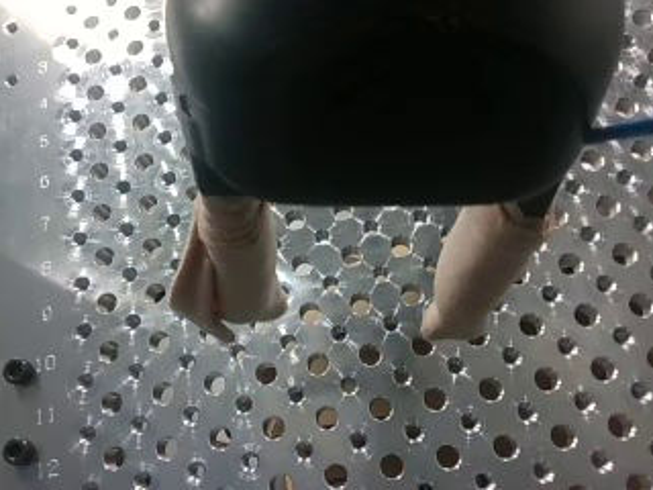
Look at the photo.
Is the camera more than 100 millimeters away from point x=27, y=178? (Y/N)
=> Y
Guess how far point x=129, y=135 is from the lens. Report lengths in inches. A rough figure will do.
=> 11 inches
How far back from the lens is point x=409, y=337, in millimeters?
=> 232 millimeters
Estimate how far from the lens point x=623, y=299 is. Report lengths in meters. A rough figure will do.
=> 0.23 meters
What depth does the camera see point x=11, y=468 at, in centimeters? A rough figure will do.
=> 23 centimeters
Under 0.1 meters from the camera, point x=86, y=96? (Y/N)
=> N
